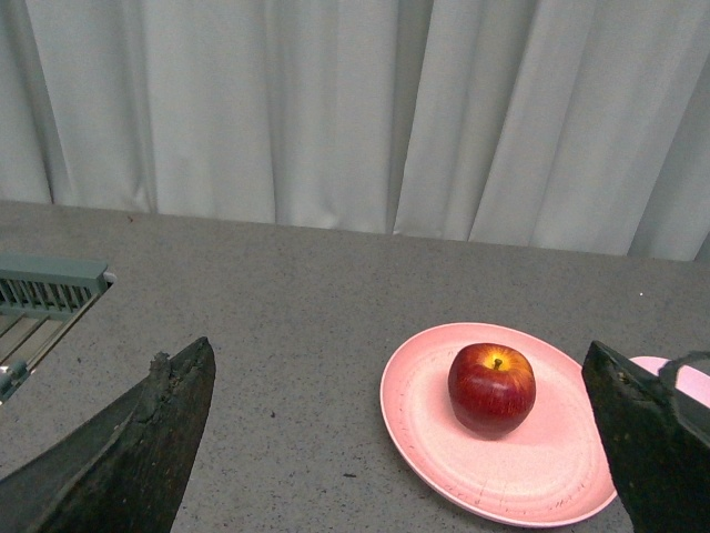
During a left-to-right gripper sweep in the camera's view, is the apple at (492, 378) reached after or before the gripper's present spot?
A: after
B: before
A: after
If I pad the canvas so the plate at (544, 476) ends up centred, which side needs the extra padding, right or left?
A: right
B: left
A: right
Which way should the camera pan to bring the plate at (544, 476) to the centre of the view, left or right?
A: right
B: left
A: right
